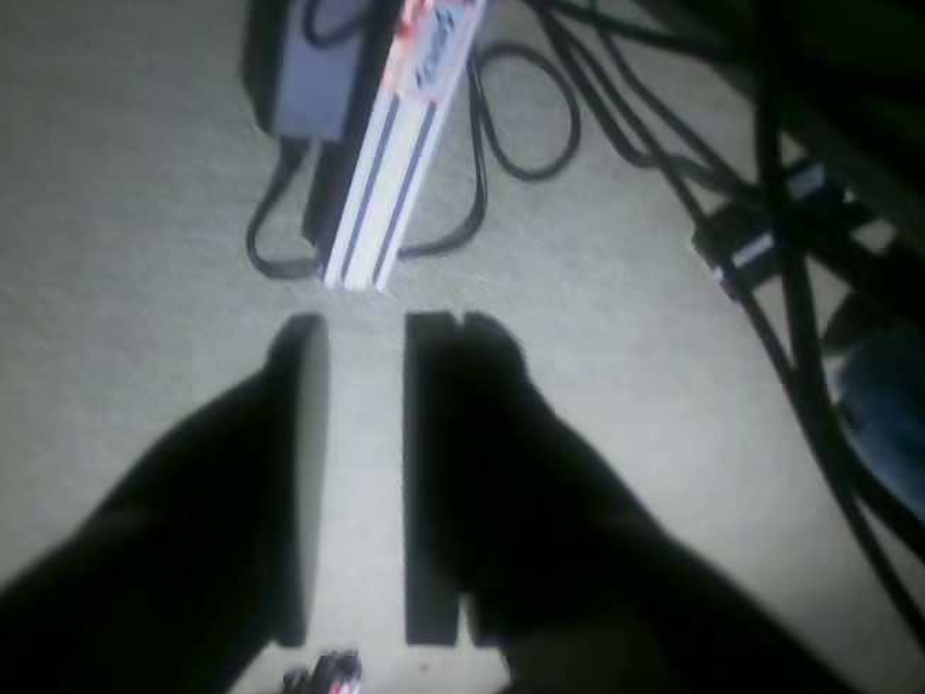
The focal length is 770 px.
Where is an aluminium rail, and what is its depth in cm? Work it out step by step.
Pixel: (403, 125)
Edge pixels: (373, 109), (440, 131)
Span in pixels = sqrt((440 - 373)^2 + (131 - 109)^2) = 71 px
Physical span: about 5.4 cm
Depth = focal length * physical span / span in pixels = 770 * 5.4 / 71 = 58.6 cm
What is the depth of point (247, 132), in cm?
61.4
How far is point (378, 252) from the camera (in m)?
0.653
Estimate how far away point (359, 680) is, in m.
1.369
